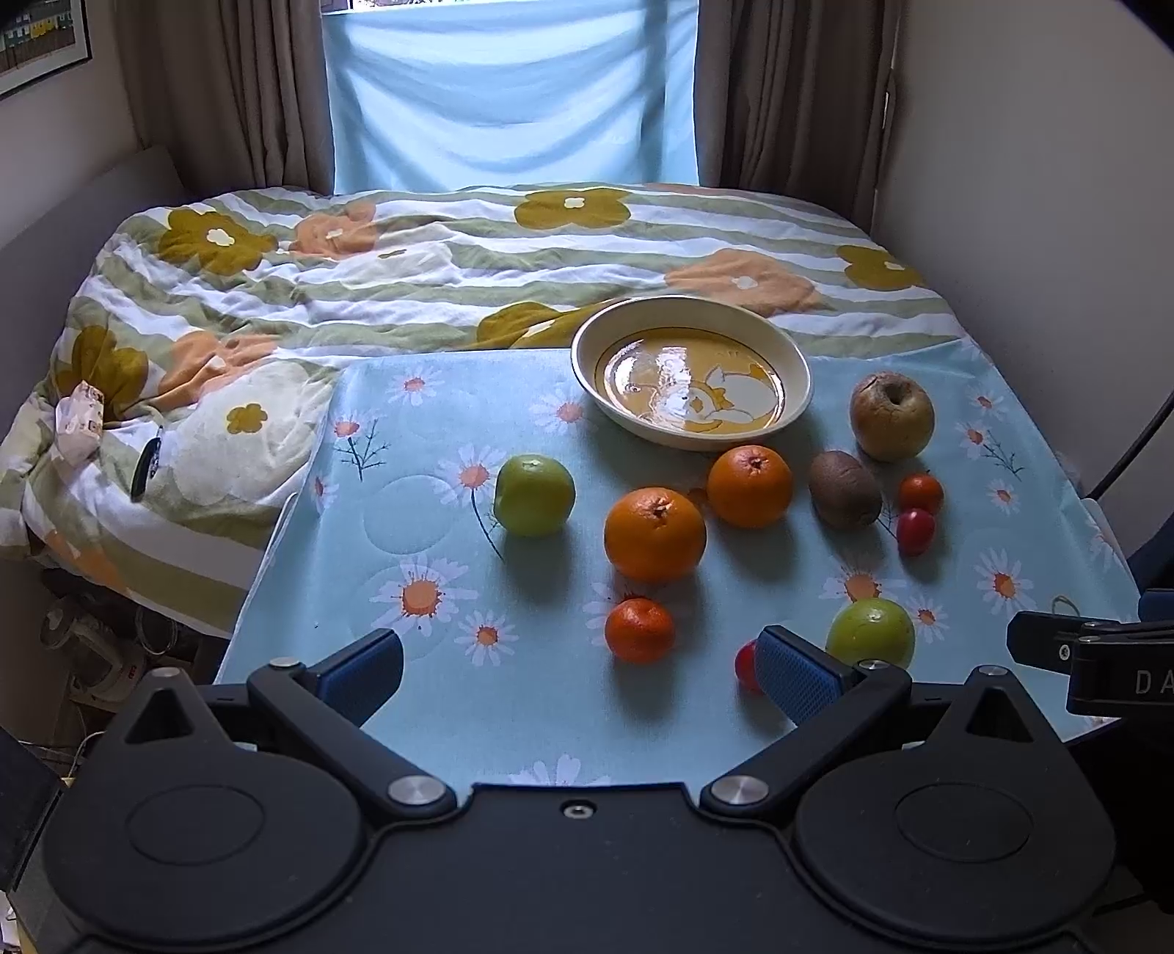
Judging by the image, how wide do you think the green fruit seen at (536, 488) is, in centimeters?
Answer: ~5.0 centimeters
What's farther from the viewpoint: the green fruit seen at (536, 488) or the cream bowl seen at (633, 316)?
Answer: The cream bowl
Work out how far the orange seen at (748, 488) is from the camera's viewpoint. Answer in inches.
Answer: ~13.2 inches
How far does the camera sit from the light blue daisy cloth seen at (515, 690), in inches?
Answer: ~11.5 inches
